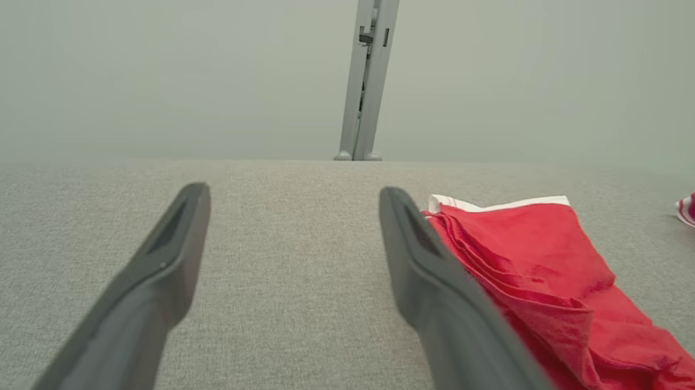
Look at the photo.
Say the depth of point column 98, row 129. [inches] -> Approx. 30.7 in.
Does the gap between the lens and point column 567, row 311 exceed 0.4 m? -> No.
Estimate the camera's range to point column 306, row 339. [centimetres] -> Approx. 28.2 cm.
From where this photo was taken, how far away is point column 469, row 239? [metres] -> Approx. 0.305 m.
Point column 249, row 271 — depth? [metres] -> Approx. 0.327 m.
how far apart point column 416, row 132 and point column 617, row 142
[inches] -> Approx. 19.1 in.
